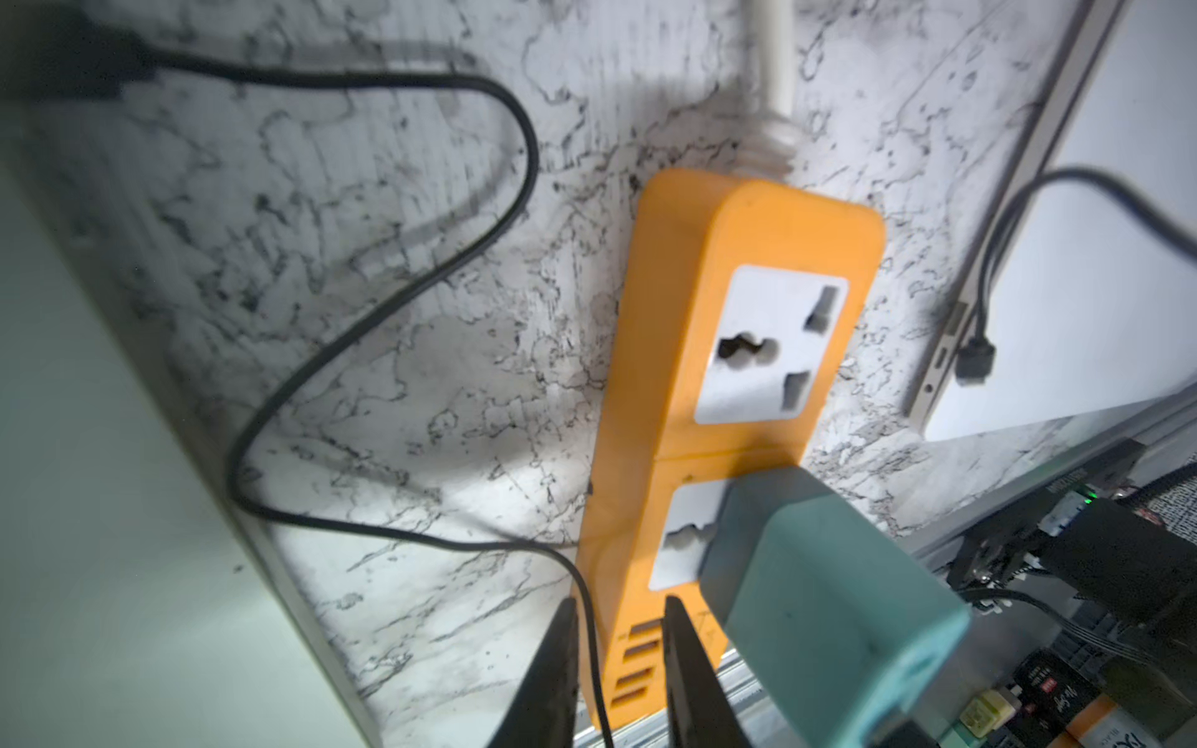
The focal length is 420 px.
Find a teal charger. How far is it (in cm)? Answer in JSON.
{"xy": [828, 616], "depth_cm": 8.1}
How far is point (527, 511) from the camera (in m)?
0.121
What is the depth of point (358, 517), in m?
0.101
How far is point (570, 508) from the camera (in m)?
0.127
